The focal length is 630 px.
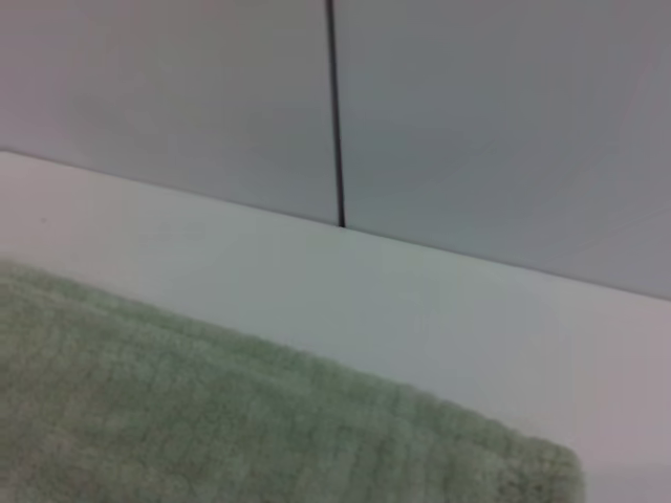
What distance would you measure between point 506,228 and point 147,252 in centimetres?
17.5

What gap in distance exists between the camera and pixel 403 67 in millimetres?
243

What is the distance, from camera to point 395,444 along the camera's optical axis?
242 mm

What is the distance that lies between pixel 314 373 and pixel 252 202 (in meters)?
0.11

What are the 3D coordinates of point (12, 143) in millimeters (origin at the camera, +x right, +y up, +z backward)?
(-191, 64, -370)

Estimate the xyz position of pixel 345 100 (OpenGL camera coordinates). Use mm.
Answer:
(1, 63, -264)

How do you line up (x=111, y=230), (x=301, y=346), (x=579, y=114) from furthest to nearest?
(x=111, y=230), (x=301, y=346), (x=579, y=114)

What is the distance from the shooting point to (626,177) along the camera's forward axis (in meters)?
0.25

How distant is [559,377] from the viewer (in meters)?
0.27

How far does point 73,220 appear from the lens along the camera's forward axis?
1.101 ft

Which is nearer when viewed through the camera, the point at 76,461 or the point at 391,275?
the point at 76,461

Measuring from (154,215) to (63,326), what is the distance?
0.08 m

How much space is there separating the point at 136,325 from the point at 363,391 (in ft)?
0.34

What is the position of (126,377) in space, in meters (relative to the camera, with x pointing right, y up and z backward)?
(-0.089, -0.051, -0.263)

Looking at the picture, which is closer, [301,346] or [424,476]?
[424,476]

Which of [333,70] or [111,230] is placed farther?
[111,230]

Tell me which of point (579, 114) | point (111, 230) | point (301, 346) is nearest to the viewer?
point (579, 114)

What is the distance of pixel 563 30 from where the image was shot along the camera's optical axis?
0.698 ft

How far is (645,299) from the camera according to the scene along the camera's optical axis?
0.29m

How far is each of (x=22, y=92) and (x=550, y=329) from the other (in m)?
0.29

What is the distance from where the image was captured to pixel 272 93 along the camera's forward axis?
0.902 ft

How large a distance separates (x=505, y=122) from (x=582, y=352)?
0.10 m

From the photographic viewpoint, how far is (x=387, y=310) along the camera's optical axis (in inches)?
11.45
